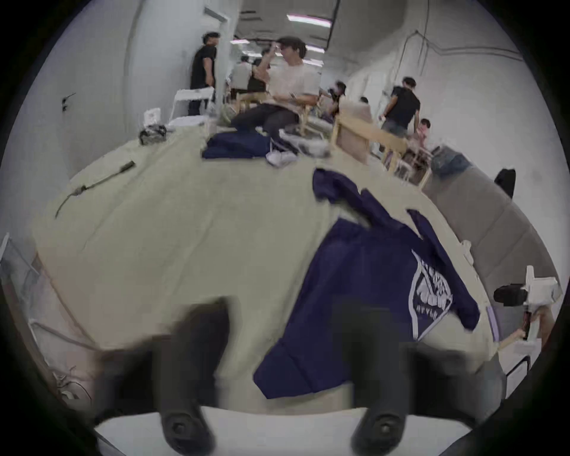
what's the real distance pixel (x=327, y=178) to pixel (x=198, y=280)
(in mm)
The distance is about 469 mm.
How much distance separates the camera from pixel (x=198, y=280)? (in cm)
That's 24 cm.
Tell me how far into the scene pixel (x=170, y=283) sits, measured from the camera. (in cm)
Looks like 22 cm.
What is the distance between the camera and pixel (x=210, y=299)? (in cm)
22 cm, roughly.
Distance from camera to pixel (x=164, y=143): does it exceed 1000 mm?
No.
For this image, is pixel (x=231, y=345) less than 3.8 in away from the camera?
No.
